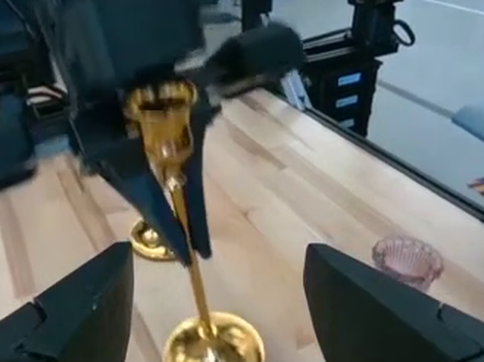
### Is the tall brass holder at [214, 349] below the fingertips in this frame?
Yes.

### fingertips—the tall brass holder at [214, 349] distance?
224 mm.

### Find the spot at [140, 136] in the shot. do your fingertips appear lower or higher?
Lower.

